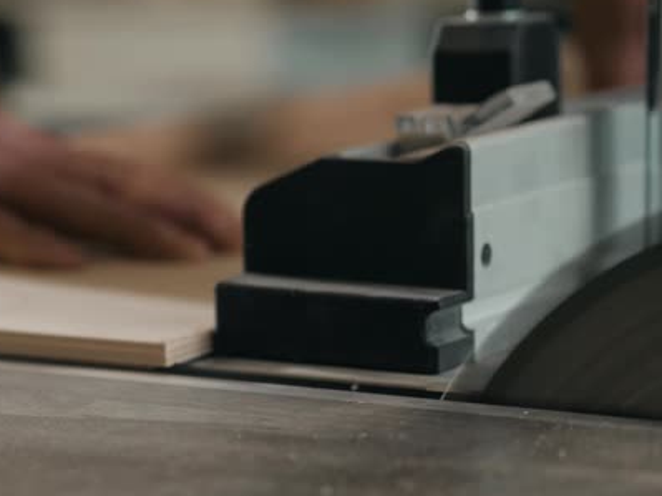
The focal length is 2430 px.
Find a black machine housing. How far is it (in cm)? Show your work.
Location: (357, 266)
Endpoints: (218, 319), (470, 223)
Size in pixels = √((470 - 218)² + (319 - 223)²) = 270 px
True size ≈ 9.5 cm
Distance = focal length · true size / size in pixels = 2430 · 9.5 / 270 = 85.5 cm
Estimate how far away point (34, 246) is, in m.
1.042
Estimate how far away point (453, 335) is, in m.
0.847
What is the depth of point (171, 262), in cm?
104.4
